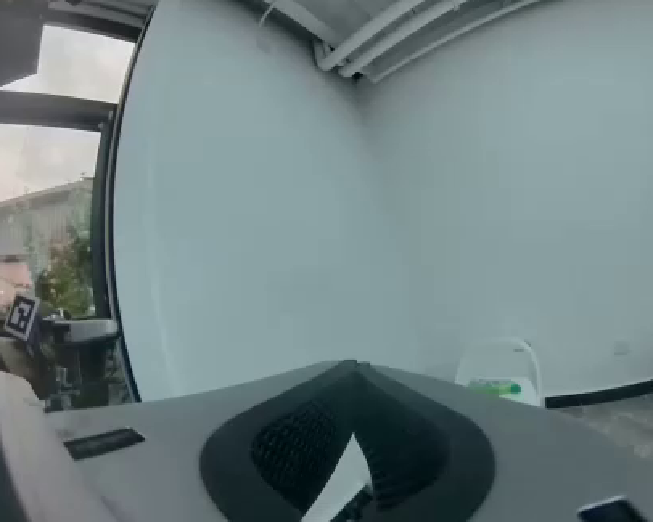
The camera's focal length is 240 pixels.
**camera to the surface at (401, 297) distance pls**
183.7 cm, roughly.

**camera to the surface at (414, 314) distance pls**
212.1 cm, roughly.

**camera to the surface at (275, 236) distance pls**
111.9 cm, roughly.

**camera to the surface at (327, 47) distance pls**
172.5 cm, roughly.

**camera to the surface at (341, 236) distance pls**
148.7 cm, roughly.

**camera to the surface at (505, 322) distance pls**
159.1 cm, roughly.

